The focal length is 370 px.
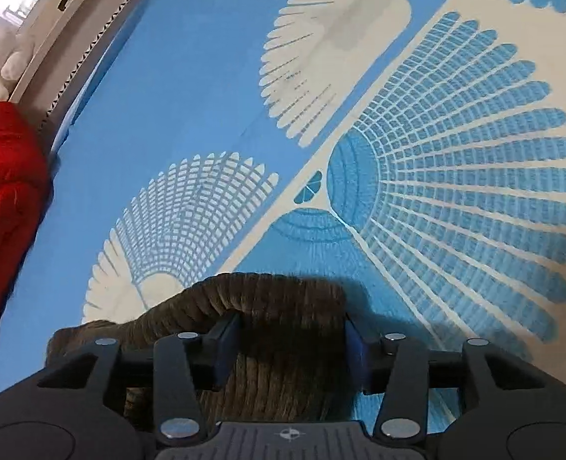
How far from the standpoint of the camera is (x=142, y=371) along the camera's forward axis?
0.085 metres

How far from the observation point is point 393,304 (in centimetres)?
16.2

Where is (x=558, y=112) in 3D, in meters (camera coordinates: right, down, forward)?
(0.129, -0.056, 0.135)

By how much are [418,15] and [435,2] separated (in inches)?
0.65

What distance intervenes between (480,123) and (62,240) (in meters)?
0.521

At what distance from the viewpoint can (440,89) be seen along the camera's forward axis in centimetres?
18.0

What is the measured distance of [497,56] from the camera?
16.3 cm

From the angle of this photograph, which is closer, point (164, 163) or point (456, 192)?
point (456, 192)

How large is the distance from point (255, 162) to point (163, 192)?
0.359 feet

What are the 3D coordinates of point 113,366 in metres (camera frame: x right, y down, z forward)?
(-0.040, 0.032, 0.077)

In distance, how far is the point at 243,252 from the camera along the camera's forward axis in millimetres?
233

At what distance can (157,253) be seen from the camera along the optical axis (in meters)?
0.295

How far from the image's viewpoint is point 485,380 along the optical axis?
0.068 meters

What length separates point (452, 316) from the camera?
0.468 feet

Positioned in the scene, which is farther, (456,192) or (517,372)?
(456,192)

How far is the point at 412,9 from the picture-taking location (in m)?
0.210

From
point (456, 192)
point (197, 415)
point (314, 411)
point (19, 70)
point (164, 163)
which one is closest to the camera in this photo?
point (197, 415)

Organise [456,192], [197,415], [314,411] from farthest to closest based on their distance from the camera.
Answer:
[456,192] → [314,411] → [197,415]

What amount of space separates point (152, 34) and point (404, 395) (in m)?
0.633

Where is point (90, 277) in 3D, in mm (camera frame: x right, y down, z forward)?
(-209, 51, 368)

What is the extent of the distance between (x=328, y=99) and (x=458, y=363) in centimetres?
18.8

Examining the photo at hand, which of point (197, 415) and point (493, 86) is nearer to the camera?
point (197, 415)

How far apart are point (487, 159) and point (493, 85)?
44 millimetres
